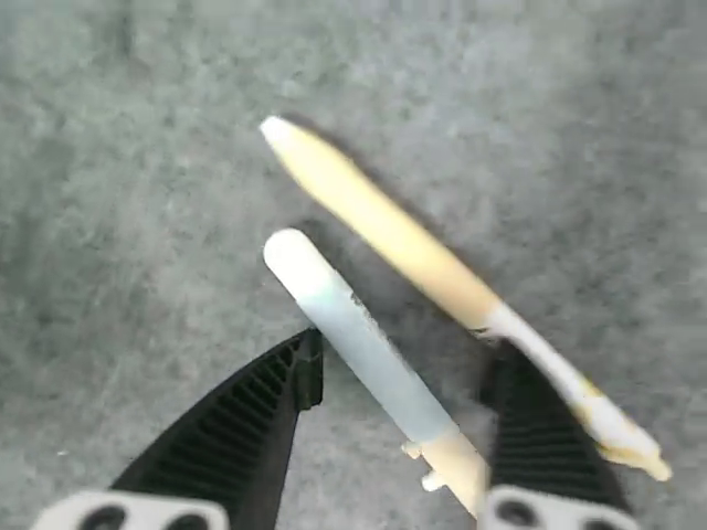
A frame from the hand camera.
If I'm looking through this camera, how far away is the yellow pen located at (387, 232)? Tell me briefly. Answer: The depth is 4.5 inches.
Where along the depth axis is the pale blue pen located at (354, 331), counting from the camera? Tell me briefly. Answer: 4.7 inches.
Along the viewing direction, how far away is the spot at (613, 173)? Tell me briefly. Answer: Looks like 4.7 inches.
